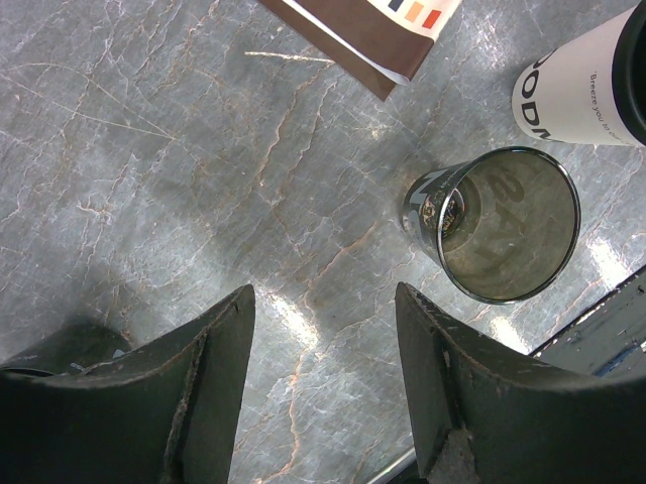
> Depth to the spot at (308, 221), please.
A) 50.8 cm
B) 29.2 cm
B
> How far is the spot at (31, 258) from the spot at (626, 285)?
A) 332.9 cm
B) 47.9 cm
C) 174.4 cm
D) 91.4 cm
B
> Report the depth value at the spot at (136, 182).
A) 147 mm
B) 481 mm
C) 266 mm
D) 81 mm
C
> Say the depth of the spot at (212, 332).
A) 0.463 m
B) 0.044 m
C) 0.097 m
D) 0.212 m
C
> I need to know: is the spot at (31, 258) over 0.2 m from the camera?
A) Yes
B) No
A
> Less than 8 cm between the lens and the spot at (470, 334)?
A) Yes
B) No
B
